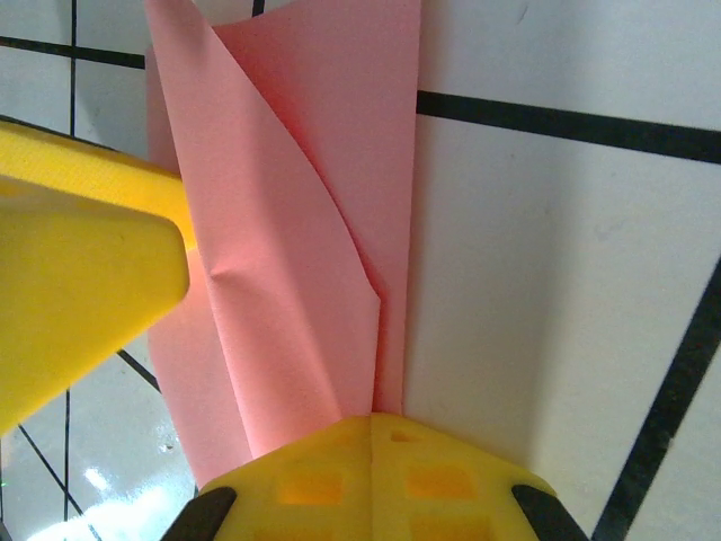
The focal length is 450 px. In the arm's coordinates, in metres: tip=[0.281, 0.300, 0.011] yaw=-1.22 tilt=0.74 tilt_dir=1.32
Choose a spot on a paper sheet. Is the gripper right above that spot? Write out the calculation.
Paper sheet: at (293, 225)
Where the gripper would land: (375, 436)
Error right in the image: about -0.017 m
Error up in the image: about 0.044 m
Image right, in the arm's axes = (cos(yaw), sin(yaw)) = (cos(-1.22), sin(-1.22)) = (0.344, -0.939)
Image up, in the arm's axes = (-sin(yaw), cos(yaw)) = (0.939, 0.344)
Move = error right * image right + error up * image up = -0.017 * (0.344, -0.939) + 0.044 * (0.939, 0.344) = (0.035, 0.031) m
Target = tip + move = (0.281, 0.300) + (0.035, 0.031) = (0.316, 0.331) m
Distance to move = sqrt(0.035^2 + 0.031^2) = 0.047 m
Lined up (within 0.02 m)? 0.047 >= 0.02, so no
